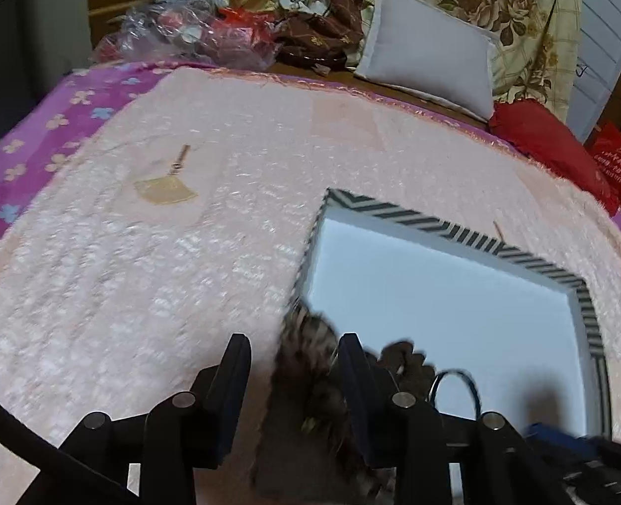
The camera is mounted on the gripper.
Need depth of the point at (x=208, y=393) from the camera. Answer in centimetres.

7.9 cm

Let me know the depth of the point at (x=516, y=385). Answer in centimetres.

20.0 cm

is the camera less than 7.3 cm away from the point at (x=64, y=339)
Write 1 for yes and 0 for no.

0

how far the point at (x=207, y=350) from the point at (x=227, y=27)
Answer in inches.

28.6 in

